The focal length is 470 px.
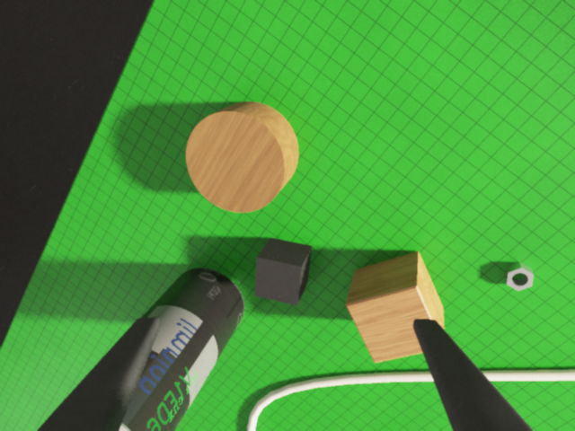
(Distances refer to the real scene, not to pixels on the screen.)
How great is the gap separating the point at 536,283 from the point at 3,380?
45.5 cm

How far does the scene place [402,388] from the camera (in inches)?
12.48

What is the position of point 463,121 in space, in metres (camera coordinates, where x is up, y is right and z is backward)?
(0.048, 0.090, -0.241)

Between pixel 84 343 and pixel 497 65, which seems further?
pixel 84 343

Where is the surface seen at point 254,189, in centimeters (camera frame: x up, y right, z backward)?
(1.4, -1.8, -25.4)

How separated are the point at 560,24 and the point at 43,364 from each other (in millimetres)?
448

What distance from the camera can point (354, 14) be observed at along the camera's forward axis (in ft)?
0.770

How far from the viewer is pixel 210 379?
36.2 centimetres

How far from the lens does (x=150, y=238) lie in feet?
1.064

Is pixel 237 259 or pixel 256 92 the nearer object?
pixel 256 92

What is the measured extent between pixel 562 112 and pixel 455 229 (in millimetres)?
79

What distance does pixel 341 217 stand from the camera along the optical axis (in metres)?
0.280

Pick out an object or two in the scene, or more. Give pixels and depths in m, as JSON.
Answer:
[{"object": "cylinder", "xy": [242, 156], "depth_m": 0.249}, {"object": "can", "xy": [183, 347], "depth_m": 0.252}, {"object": "nut", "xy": [520, 282], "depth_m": 0.263}, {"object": "block", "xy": [282, 270], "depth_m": 0.273}]

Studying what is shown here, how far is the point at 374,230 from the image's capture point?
27.7cm

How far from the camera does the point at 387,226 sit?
10.80 inches

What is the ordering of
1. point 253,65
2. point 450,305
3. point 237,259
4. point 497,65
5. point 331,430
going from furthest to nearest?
point 331,430, point 237,259, point 450,305, point 253,65, point 497,65

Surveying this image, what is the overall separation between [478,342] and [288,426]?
0.528 ft

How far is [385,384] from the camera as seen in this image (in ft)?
1.048
